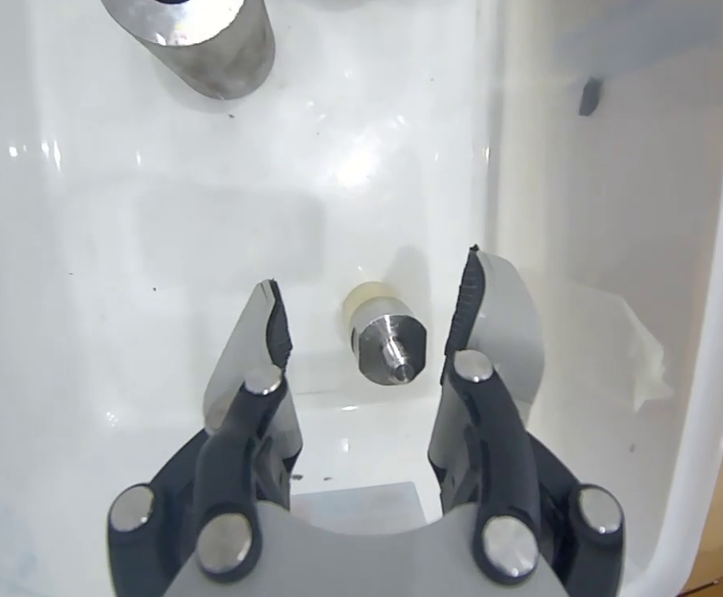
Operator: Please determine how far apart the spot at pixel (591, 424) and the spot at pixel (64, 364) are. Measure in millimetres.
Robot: About 197mm apart.
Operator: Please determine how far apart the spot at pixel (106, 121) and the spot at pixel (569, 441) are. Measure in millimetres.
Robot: About 198mm apart.
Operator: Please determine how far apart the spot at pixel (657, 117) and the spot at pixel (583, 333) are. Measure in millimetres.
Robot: About 63mm apart.
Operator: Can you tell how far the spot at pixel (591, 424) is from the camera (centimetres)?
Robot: Looks like 11.2cm.
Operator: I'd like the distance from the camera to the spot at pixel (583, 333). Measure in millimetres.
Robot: About 113mm from the camera.
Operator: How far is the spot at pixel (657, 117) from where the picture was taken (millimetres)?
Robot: The spot at pixel (657, 117) sits about 79mm away.
